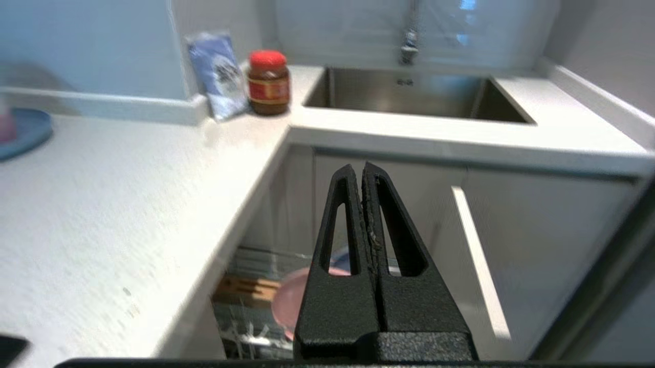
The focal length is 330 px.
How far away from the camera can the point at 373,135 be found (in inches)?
24.59

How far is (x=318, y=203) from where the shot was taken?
748 millimetres

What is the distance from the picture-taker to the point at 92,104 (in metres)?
0.636

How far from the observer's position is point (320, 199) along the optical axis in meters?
0.741

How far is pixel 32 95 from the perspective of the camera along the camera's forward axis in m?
0.650

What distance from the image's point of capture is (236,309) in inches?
26.14

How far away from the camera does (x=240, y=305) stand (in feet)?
2.174

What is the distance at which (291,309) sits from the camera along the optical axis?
2.033ft

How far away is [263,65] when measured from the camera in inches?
23.98
